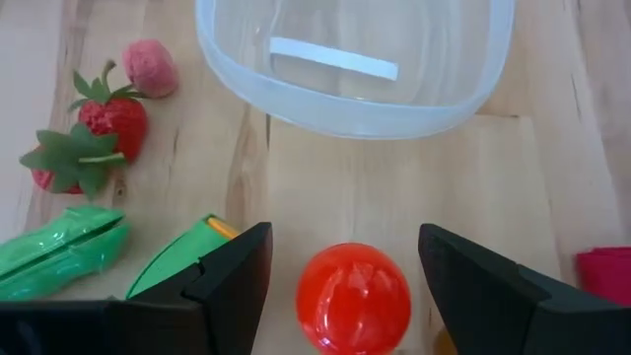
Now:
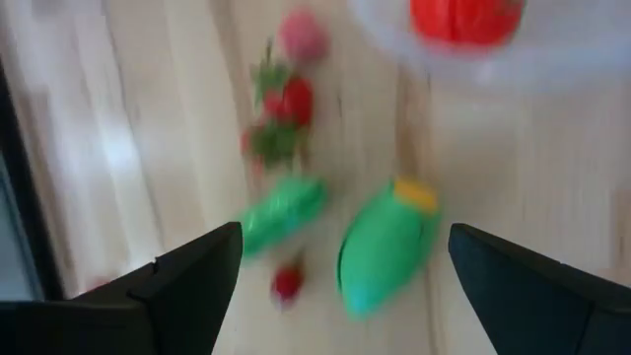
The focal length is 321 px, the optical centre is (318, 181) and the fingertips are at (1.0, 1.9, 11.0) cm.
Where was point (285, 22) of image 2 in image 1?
[131, 43]
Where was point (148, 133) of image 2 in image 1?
out of view
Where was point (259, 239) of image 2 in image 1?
[7, 280]
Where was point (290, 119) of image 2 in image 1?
[107, 139]
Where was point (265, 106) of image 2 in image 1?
[78, 117]
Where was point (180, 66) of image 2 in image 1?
out of view
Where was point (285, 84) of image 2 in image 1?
[110, 99]
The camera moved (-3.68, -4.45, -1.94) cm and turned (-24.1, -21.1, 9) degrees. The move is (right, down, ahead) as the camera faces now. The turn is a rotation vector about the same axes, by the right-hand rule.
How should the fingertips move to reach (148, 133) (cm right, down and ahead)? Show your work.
Same point in image 1: out of view, so can't triangulate
Depth by eye: about 24.8 cm
Right of the camera: about -13.3 cm
Down from the camera: about -3.7 cm
From the fingertips = (right, down, depth) - fingertips = (-13.3, -3.7, 24.8) - (1.0, 1.9, 11.0) = (-14.3, -5.6, 13.8) cm
If I closed now, would that point be between the fingertips? no
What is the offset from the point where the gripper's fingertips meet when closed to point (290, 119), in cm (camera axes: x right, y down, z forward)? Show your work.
Same point in image 1: (107, 139)
Lens distortion: small
Without the rotation = (107, 139) rotated by (24.1, 21.1, -9) degrees = (220, 29)
Shift in y = 29 - 119 = -90 px
Pixels from centre = 29 - 181 = -152 px
Depth = (focal length * move down - pixels from centre * move ahead) / shift = (321 * (-4.45) - (-152) * (-1.94)) / (-90) = (-1428.45 - 294.88) / (-90) = -1723.33 / (-90) = 19.1 cm
Right of the camera = (x - centre x) * depth / focal length = (290 - 318) * 19.1 / 321 = -1.7 cm
Down from the camera = (y - centre y) * depth / focal length = (119 - 181) * 19.1 / 321 = -3.7 cm
From the fingertips = (right, down, depth) - fingertips = (-1.7, -3.7, 19.1) - (1.0, 1.9, 11.0) = (-2.7, -5.6, 8.1) cm
If I closed now, would that point be between the fingertips? no
